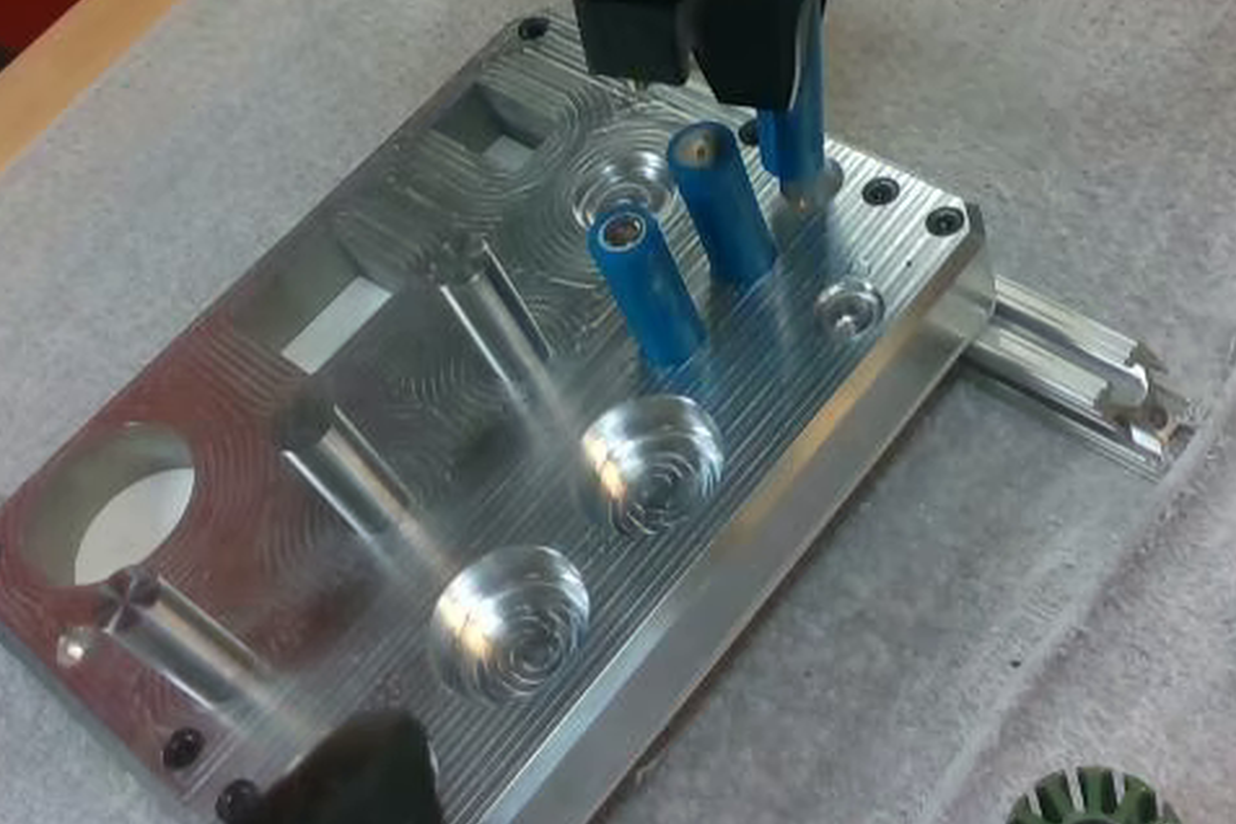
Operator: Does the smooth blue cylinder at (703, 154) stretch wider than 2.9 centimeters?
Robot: no
